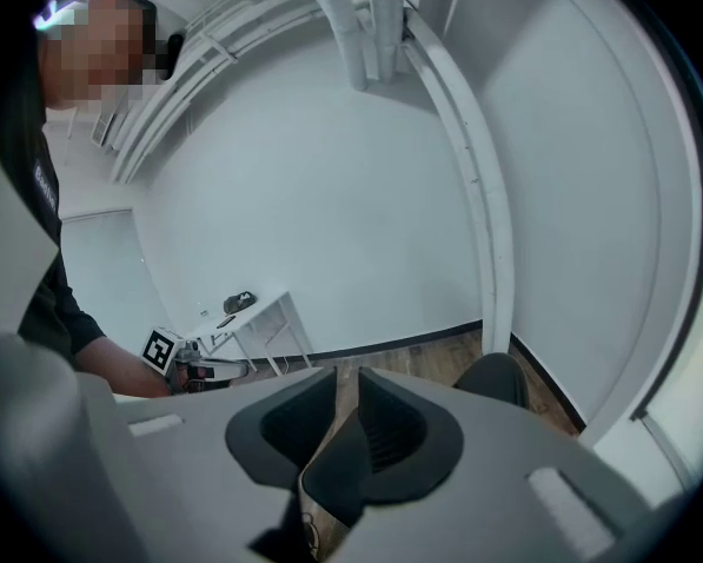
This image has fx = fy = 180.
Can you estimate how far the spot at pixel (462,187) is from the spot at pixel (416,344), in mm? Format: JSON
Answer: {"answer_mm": 1291}
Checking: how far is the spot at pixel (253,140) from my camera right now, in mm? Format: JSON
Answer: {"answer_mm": 1166}
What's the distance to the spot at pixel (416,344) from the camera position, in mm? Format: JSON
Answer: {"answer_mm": 1462}
